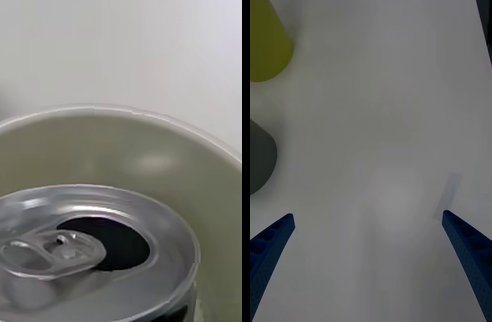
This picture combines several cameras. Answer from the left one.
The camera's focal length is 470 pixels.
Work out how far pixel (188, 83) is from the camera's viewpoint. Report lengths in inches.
About 18.8in from the camera.

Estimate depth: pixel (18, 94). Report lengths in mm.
It's about 482mm away.

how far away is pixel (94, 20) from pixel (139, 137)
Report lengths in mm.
Roughly 313mm in a straight line.

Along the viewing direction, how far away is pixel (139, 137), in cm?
It's 23.0cm away.

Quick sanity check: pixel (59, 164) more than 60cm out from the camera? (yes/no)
no

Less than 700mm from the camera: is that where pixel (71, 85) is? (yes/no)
yes

